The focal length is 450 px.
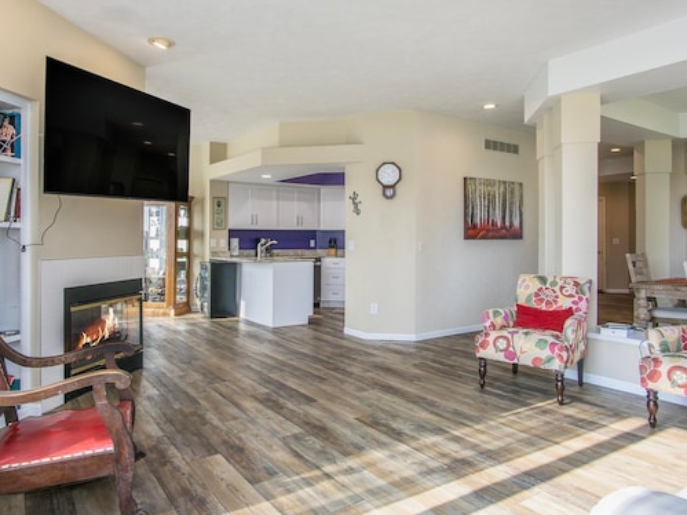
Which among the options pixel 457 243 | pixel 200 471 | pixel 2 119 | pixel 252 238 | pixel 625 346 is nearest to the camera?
pixel 200 471

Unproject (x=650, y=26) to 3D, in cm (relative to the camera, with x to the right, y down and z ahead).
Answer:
(226, -170, 335)

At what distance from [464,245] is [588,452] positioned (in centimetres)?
344

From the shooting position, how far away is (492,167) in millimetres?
5963

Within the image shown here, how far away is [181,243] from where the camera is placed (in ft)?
23.7

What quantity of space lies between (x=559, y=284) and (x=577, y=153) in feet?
3.86

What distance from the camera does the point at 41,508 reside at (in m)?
1.99

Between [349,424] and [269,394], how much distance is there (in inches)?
32.8

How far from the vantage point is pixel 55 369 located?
3247 millimetres

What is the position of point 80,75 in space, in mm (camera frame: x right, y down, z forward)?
(-1698, -1177, 2864)

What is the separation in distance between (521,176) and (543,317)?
3085 mm

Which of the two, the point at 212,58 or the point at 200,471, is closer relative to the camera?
the point at 200,471

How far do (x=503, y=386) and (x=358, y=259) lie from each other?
2390 millimetres

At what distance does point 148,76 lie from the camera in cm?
432

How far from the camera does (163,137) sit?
353 centimetres

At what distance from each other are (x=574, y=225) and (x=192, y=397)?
11.5 ft

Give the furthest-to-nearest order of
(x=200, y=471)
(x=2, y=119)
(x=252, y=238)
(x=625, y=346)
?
(x=252, y=238)
(x=625, y=346)
(x=2, y=119)
(x=200, y=471)

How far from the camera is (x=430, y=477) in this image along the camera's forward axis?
2.30 meters

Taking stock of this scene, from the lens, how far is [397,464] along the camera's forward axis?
2.42m

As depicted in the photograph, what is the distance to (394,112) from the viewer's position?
537 cm

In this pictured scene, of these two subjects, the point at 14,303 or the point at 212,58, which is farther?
the point at 212,58

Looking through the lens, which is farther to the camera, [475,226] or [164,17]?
[475,226]

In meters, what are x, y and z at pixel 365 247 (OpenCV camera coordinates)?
(0.27, -0.13, 5.53)
